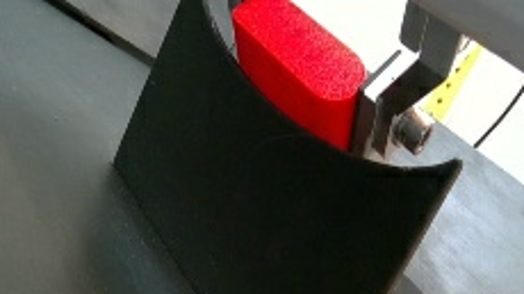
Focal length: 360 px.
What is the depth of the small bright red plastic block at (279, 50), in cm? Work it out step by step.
Actual span ≈ 5.1 cm
Opposite edges: (232, 12), (354, 111)
Span in the image = sqrt((354 - 232)^2 + (111 - 12)^2) = 157 px
Depth = focal length * actual span / span in the image = 360 * 5.1 / 157 = 11.7 cm
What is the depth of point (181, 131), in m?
0.140
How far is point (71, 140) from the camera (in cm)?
14.9
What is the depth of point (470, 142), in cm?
51.7
